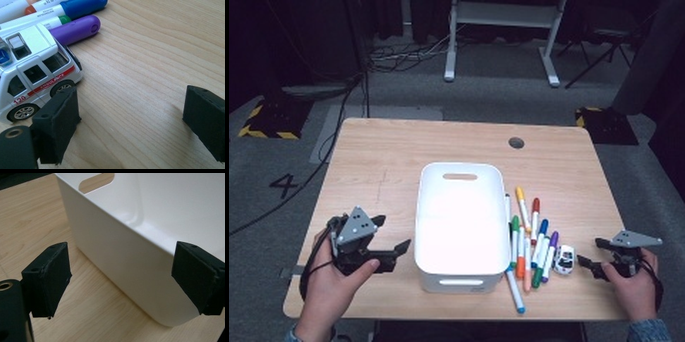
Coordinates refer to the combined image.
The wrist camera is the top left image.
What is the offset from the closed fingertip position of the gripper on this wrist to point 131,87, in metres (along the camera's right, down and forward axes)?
(0.001, -0.004, 0.005)

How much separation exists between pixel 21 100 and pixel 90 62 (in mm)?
59

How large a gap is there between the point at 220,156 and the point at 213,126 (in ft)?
0.039

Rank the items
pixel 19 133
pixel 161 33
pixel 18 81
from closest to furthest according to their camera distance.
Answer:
pixel 19 133, pixel 18 81, pixel 161 33

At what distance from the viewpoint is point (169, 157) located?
0.092 meters

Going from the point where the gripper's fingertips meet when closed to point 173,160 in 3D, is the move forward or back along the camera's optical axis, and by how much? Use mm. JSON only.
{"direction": "back", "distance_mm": 21}

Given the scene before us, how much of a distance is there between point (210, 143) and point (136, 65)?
3.03 inches

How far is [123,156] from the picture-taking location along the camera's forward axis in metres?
0.093

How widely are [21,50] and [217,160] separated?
4.58 inches

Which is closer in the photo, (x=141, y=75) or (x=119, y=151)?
(x=119, y=151)

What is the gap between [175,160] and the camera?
0.091 m

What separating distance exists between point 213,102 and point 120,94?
61mm

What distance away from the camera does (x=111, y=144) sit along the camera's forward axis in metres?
0.097

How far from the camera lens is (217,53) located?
5.12 inches

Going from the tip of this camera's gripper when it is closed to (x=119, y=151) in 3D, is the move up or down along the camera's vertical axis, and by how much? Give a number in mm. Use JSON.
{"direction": "down", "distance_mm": 35}

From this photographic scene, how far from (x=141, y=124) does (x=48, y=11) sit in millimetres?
128

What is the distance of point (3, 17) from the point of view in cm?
14.3

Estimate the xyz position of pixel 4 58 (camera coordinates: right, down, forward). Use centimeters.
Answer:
(-5.9, -1.4, 8.5)

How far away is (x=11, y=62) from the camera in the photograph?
0.086m

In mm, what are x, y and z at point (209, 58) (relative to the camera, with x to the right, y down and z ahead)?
(84, -23, 128)

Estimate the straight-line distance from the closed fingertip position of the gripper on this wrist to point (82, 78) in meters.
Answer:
0.039

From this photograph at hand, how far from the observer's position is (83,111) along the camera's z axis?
0.108m

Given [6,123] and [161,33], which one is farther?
[161,33]

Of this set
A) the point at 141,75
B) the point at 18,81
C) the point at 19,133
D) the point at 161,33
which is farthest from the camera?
the point at 161,33

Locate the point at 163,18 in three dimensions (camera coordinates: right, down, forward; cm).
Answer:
(5.3, -6.9, 15.5)

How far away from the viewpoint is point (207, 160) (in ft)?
0.295

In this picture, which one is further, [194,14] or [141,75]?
[194,14]
